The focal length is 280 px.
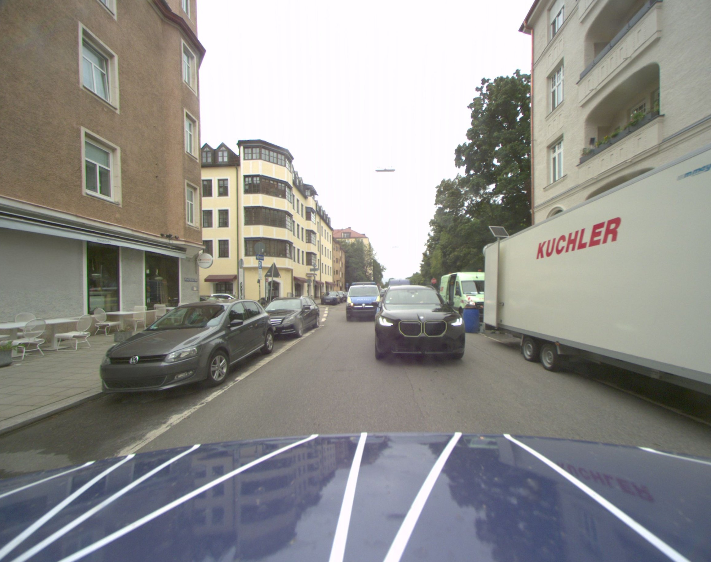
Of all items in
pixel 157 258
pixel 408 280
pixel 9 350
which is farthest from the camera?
pixel 408 280

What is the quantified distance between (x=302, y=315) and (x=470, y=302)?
7.56 m

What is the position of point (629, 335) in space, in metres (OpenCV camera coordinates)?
(3.40, 0.67, 3.31)

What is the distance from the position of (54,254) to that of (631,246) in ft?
43.2

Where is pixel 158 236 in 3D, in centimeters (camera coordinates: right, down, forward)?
(-850, -190, 1244)

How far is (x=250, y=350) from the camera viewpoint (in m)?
6.03

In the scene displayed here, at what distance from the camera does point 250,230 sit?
95.2 ft

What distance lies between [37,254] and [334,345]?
856 cm

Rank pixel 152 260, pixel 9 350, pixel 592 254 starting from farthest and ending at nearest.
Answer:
pixel 152 260 > pixel 9 350 > pixel 592 254

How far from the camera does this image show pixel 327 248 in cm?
5557

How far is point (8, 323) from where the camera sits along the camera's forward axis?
739 cm

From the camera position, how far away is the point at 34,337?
21.3 feet

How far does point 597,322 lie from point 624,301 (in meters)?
0.54

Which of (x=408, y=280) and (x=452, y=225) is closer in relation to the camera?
(x=408, y=280)

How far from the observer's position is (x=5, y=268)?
7.31m

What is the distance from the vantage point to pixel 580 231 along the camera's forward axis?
4.30 meters

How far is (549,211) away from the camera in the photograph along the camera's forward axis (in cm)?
1586

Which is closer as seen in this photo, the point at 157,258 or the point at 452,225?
the point at 157,258

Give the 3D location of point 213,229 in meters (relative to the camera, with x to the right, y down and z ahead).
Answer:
(-14.73, -5.32, 29.82)

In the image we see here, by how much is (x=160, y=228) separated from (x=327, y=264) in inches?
1652

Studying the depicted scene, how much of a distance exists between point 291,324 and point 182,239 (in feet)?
25.7

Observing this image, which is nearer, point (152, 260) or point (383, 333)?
point (383, 333)

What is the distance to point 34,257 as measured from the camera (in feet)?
26.4
